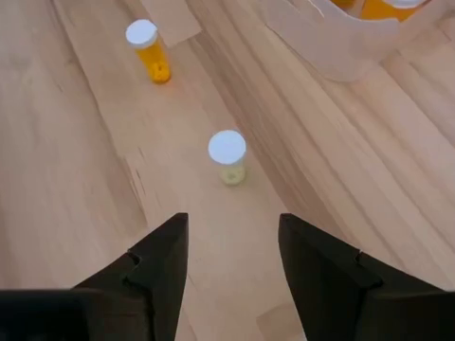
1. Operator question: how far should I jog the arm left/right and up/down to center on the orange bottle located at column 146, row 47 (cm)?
left: 6.6 centimeters; up: 6.3 centimeters
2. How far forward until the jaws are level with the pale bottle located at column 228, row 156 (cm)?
approximately 10.2 centimeters
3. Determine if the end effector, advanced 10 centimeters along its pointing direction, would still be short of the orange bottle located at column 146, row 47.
yes
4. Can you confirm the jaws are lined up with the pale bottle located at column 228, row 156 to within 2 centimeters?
yes
